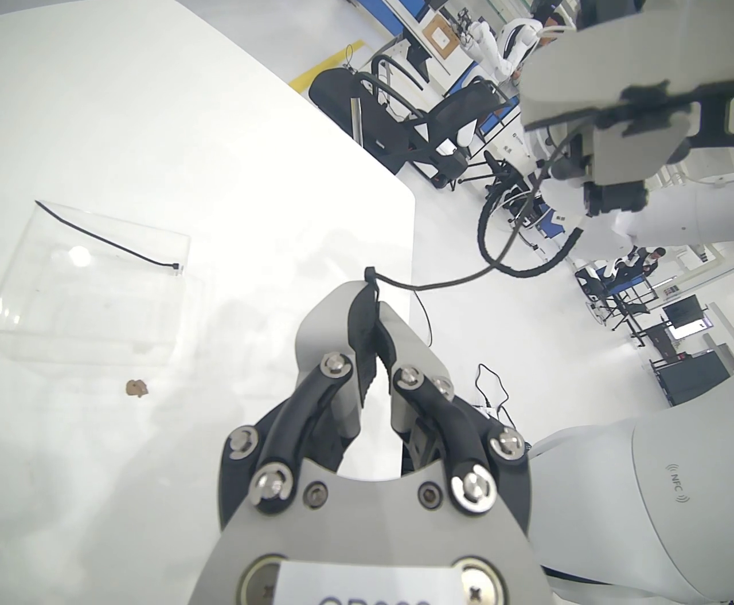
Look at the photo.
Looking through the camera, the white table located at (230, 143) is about 34.6 cm away.
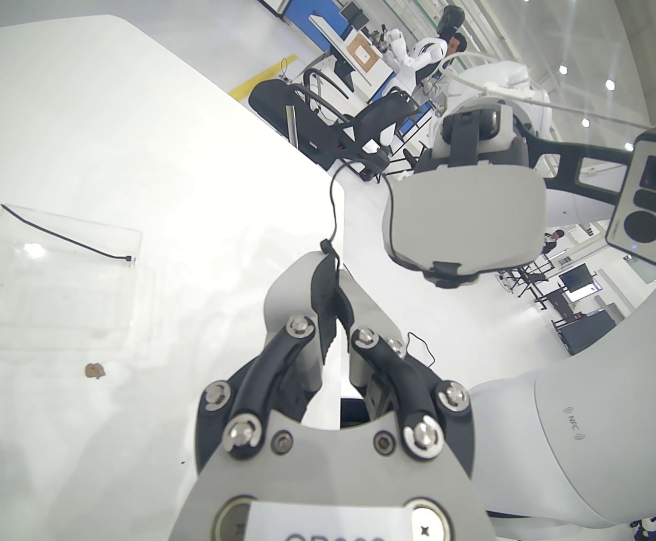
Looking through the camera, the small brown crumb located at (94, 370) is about 17.4 cm away.
